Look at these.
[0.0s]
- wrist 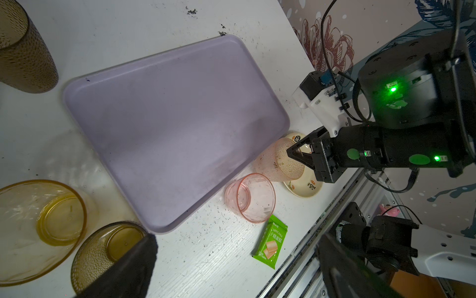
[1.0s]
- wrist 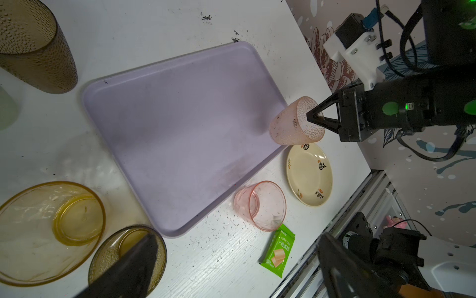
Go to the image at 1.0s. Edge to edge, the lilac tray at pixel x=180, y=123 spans 38 centimetres.
